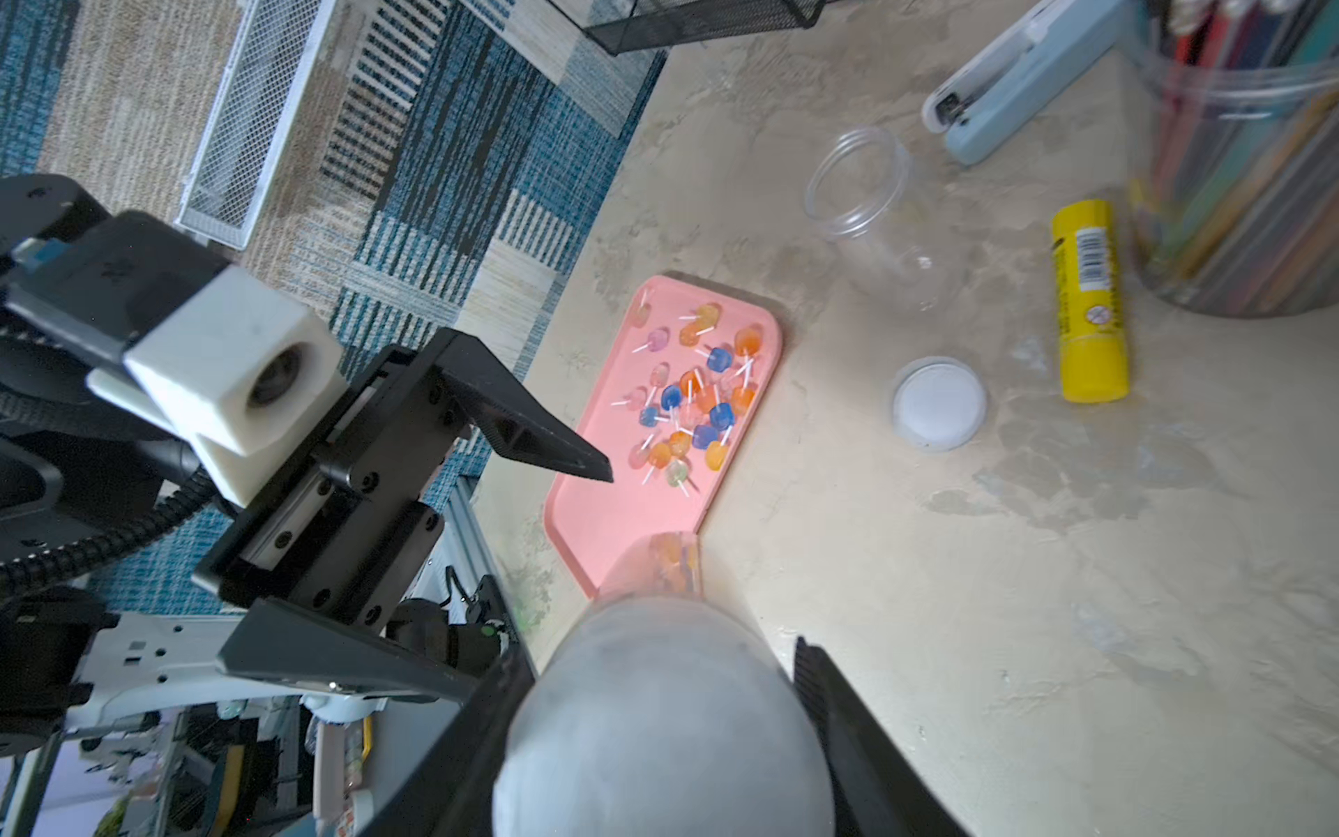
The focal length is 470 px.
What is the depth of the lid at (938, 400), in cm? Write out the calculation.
True size ≈ 5.7 cm
Opposite edges: (935, 451), (942, 357)
Size in the image = sqrt((942 - 935)^2 + (451 - 357)^2) = 94 px
Depth = focal length * true size / size in the image = 470 * 5.7 / 94 = 28.5 cm
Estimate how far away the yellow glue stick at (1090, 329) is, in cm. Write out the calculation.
True size ≈ 10.1 cm
Opposite edges: (1082, 201), (1096, 402)
Size in the image = sqrt((1096 - 1082)^2 + (402 - 201)^2) = 201 px
Depth = focal length * true size / size in the image = 470 * 10.1 / 201 = 23.6 cm
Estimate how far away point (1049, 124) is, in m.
0.292
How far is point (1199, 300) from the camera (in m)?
0.218
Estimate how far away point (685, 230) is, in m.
0.528
